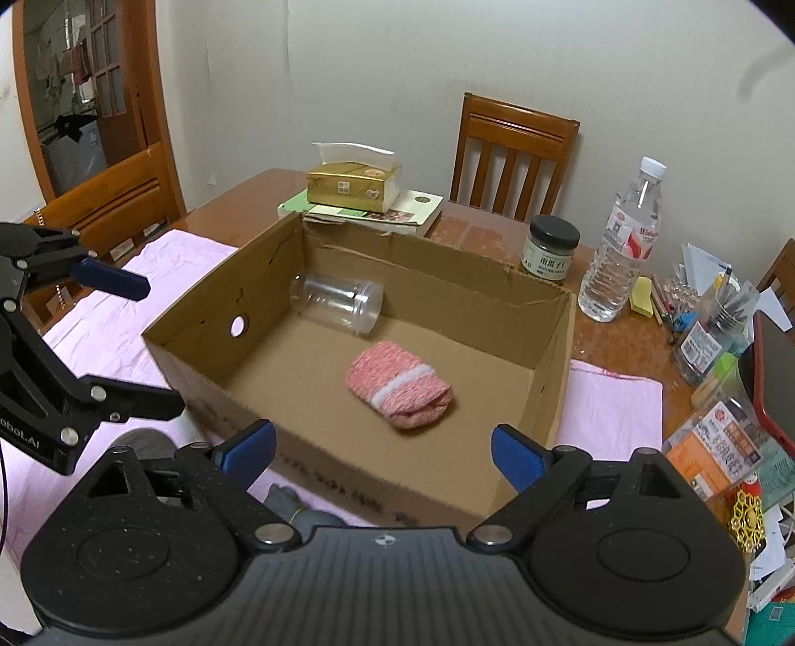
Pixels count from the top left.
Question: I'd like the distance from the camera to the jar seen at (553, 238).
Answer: It's roughly 429 mm from the lens.

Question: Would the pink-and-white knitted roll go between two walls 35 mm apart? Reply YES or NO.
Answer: NO

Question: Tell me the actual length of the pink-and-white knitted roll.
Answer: close to 89 mm

